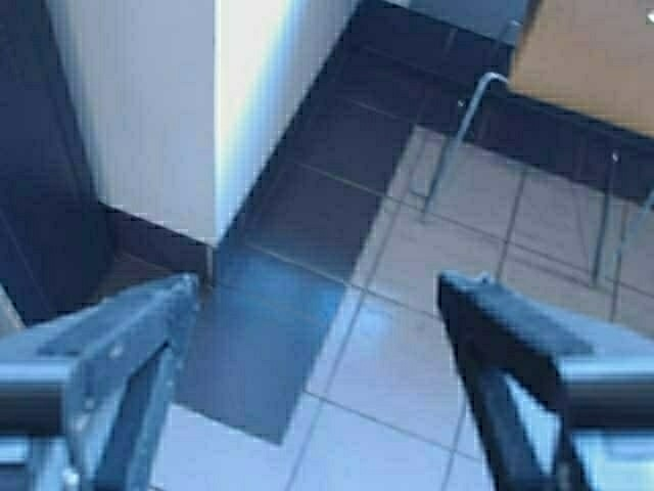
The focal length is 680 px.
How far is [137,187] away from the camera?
1.24 metres

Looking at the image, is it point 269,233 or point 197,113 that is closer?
point 197,113

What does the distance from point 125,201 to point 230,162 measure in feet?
0.76

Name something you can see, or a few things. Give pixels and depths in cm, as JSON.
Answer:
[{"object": "floor", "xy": [409, 358], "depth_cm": 144.4}]

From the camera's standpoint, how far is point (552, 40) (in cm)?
123.7

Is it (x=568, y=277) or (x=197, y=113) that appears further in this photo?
(x=568, y=277)

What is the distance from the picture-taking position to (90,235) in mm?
1304

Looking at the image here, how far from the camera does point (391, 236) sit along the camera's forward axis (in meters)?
1.59

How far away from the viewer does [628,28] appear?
1153mm

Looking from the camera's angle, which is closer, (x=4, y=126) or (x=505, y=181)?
(x=4, y=126)

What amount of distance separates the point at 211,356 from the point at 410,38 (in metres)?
1.11

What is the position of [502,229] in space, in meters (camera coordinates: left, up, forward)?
(-0.417, 0.086, 1.633)

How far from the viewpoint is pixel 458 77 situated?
187.8 cm

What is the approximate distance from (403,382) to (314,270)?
1.036ft

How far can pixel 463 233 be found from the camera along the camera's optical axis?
161.4cm

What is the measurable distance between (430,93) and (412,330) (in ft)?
2.37

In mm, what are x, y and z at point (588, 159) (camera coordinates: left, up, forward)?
(-677, 278, 1771)

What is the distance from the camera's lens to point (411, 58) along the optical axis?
1.90 m
